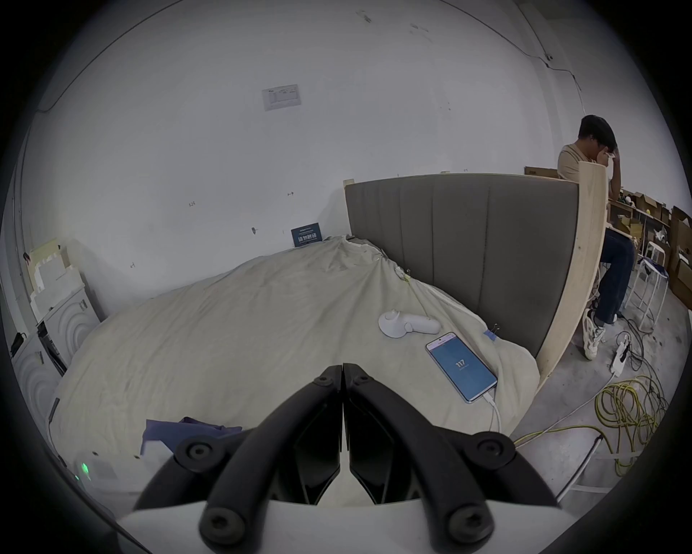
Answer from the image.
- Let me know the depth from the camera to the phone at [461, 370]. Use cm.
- 29.7 centimeters from the camera.
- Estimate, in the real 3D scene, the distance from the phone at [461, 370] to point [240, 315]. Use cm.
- approx 61.2 centimeters
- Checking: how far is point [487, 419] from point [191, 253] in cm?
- The distance is about 147.5 centimeters.
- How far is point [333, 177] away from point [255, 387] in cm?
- I get 116.0 centimeters.
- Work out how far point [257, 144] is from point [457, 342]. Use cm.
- roughly 129.4 centimeters
